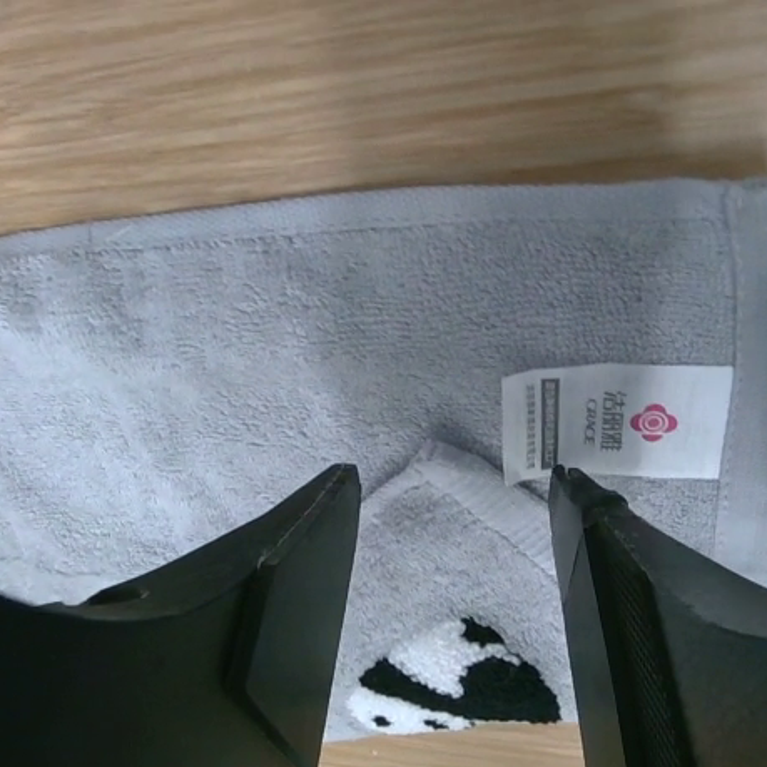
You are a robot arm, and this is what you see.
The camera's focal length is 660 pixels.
Euclidean the light grey towel at (452, 644)–the small white label at (652, 421):
9.0 cm
the small white label overall length:
5.0 cm
